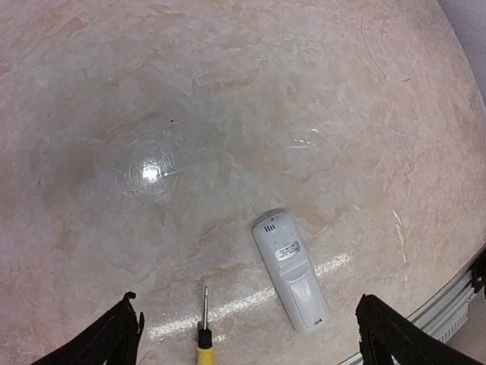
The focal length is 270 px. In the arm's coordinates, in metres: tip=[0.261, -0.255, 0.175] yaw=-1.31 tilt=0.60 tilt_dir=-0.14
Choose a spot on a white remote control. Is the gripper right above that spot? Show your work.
White remote control: at (276, 232)
Spot straight below the gripper: (200, 250)
Gap right in the picture ≈ 0.072 m
Gap up in the picture ≈ 0.017 m
Picture right, in the arm's axes = (cos(yaw), sin(yaw)) = (cos(-1.31), sin(-1.31)) = (0.258, -0.966)
Picture up, in the arm's axes = (-sin(yaw), cos(yaw)) = (0.966, 0.258)
Move = gap right * picture right + gap up * picture up = 0.072 * (0.258, -0.966) + 0.017 * (0.966, 0.258) = (0.035, -0.065) m
New position = tip + move = (0.261, -0.255) + (0.035, -0.065) = (0.296, -0.320) m
Length of the move = sqrt(0.035^2 + (-0.065)^2) = 0.074 m
Lined up (within 0.02 m)? 0.074 >= 0.02, so no
